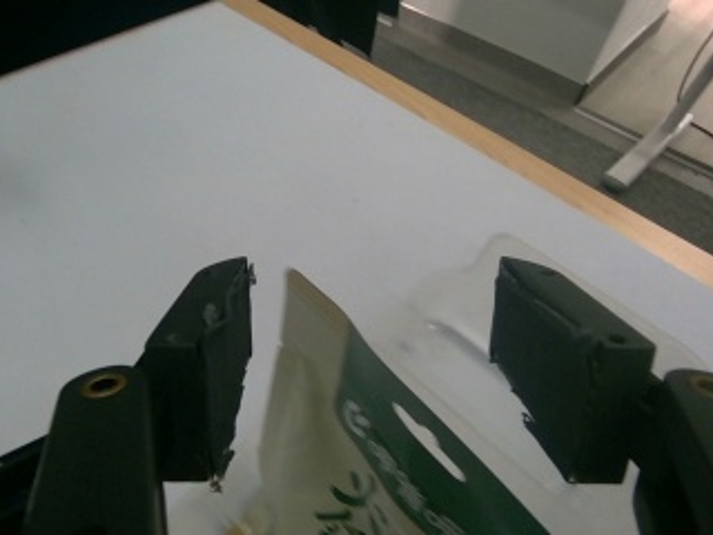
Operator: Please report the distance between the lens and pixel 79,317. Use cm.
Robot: That's 31.4 cm.
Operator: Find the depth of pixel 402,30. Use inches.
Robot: I'd say 71.0 in.
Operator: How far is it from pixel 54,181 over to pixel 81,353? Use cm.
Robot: Close to 16.8 cm.
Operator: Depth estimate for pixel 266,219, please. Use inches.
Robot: It's about 15.0 in away.
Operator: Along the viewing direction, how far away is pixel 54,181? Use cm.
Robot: Somewhere near 38.4 cm.
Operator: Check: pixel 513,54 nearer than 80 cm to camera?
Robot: nope
